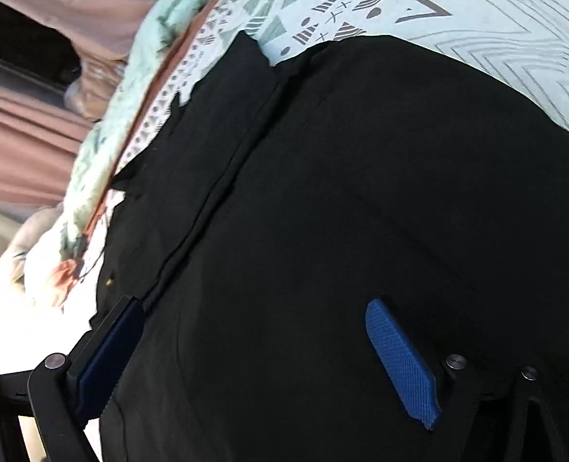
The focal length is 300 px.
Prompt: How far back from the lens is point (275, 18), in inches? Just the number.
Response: 14.1

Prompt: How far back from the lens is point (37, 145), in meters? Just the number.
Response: 1.046

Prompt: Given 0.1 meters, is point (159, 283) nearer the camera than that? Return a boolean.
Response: False

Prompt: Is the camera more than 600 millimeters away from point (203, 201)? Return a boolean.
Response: False

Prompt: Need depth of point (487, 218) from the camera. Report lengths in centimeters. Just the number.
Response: 10.7

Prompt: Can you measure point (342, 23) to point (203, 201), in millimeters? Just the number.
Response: 220

